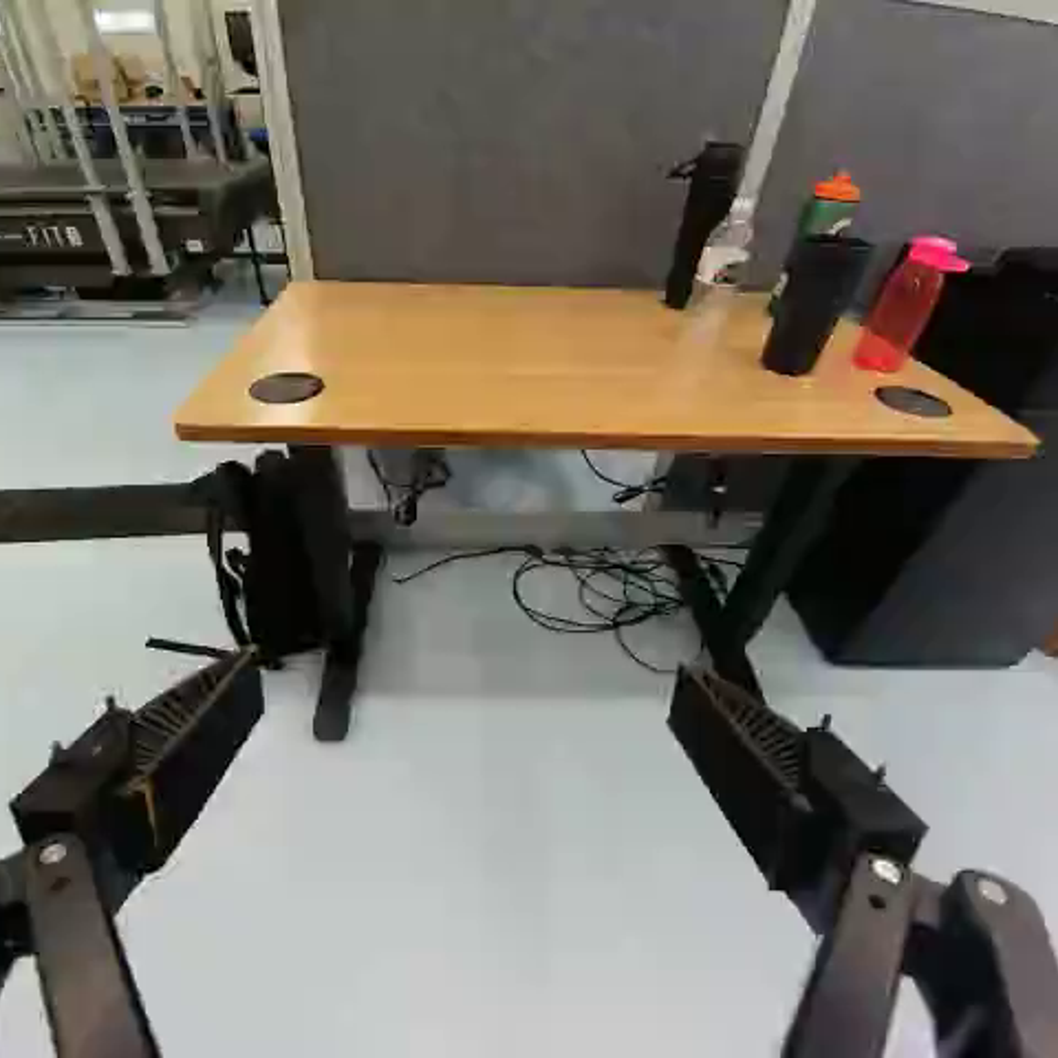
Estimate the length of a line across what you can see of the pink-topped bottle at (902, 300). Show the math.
Actual span ~ 7.7 cm
Opposite edges: (882, 287), (929, 319)
Apparent span = sqrt((929 - 882)**2 + (319 - 287)**2) = 57 px
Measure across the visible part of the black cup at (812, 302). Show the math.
Actual span ~ 8.1 cm
Opposite edges: (784, 290), (840, 315)
Apparent span = sqrt((840 - 784)**2 + (315 - 290)**2) = 61 px
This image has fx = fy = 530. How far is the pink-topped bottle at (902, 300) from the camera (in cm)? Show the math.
Distance from the camera = focal length * actual span / apparent span = 530 * 7.7 / 57 = 71.6 cm
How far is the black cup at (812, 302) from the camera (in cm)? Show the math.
Distance from the camera = focal length * actual span / apparent span = 530 * 8.1 / 61 = 70.4 cm
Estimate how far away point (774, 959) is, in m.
0.787
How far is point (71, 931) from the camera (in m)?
0.089
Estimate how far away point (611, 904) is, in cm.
84.3
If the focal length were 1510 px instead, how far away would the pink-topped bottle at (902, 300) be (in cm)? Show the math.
Distance from the camera = focal length * actual span / apparent span = 1510 * 7.7 / 57 = 204.0 cm
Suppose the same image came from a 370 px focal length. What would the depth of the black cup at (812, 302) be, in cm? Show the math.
Distance from the camera = focal length * actual span / apparent span = 370 * 8.1 / 61 = 49.1 cm
